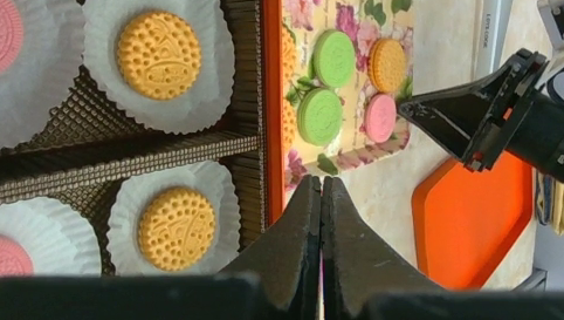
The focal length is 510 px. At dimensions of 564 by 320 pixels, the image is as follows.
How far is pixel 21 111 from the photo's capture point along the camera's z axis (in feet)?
0.764

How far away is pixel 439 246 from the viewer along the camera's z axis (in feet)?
1.918

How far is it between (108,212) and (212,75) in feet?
0.311

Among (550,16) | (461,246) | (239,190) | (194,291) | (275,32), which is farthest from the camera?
(461,246)

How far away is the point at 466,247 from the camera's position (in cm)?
64.2

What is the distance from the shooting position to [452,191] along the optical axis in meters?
0.589

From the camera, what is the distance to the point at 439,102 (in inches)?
17.11

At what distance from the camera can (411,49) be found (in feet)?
1.580

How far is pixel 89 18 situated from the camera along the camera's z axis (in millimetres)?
253

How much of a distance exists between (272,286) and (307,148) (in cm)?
31.9

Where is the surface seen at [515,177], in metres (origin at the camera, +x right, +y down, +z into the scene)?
(0.351, 0.027, 0.738)

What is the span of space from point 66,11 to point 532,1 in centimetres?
69.6

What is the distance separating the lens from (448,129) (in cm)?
43.5

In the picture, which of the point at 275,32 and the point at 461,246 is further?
the point at 461,246

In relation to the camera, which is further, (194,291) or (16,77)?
(16,77)

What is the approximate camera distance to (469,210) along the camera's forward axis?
63.4cm

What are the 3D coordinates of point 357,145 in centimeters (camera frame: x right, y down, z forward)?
(6.7, -1.3, 44.2)

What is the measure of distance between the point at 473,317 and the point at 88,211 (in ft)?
0.874

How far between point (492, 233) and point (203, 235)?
1.698ft

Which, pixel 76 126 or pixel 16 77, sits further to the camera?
pixel 76 126

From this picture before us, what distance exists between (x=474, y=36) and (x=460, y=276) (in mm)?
302

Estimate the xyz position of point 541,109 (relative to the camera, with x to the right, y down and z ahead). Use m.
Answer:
(0.204, -0.039, 0.380)

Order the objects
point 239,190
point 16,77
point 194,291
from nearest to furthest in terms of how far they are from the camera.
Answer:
point 194,291 → point 16,77 → point 239,190
